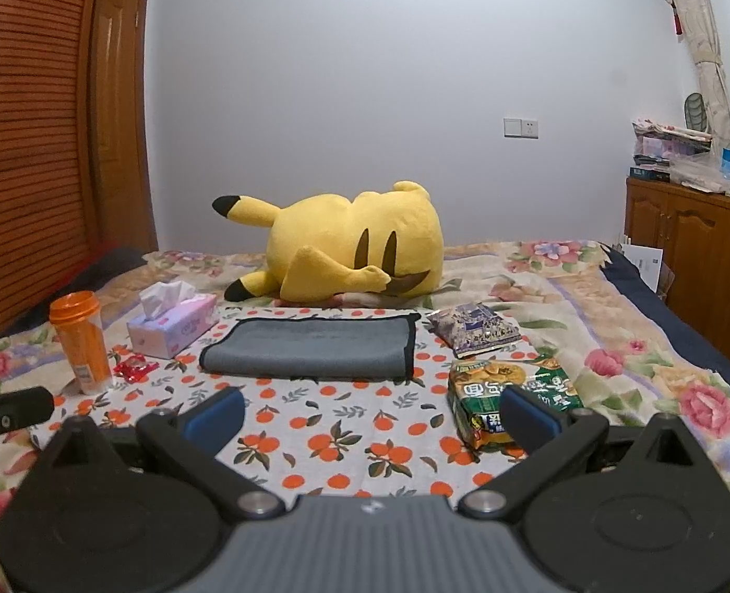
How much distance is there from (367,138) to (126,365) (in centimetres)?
155.1

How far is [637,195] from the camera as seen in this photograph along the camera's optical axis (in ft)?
4.965

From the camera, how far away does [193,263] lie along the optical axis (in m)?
1.101

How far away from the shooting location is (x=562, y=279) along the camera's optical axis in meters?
0.885

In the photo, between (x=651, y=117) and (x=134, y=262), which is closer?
(x=134, y=262)

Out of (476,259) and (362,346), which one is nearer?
(362,346)

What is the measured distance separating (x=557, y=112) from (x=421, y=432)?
1791 millimetres

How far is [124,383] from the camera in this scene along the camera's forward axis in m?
0.483

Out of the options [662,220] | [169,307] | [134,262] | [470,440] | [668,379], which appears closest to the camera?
[470,440]

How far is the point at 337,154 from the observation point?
5.849 ft

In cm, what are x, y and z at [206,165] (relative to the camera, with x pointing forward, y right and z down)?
(187.1, -85.1, -70.5)

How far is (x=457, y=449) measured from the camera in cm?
36.2

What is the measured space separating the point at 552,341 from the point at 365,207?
471 mm

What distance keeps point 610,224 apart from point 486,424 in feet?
6.045

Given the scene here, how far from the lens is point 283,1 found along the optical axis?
1.525 m

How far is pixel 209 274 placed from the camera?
41.24 inches

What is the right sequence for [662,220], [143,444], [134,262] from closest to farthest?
1. [143,444]
2. [134,262]
3. [662,220]

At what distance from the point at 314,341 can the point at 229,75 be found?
176.5 cm

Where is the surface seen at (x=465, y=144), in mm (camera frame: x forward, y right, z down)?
(1689, 471, -723)

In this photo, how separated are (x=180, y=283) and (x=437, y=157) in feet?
4.708

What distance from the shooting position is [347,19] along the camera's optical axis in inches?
60.57

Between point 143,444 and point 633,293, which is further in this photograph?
point 633,293

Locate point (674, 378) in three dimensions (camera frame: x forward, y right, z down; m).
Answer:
(0.443, 0.475, 0.126)
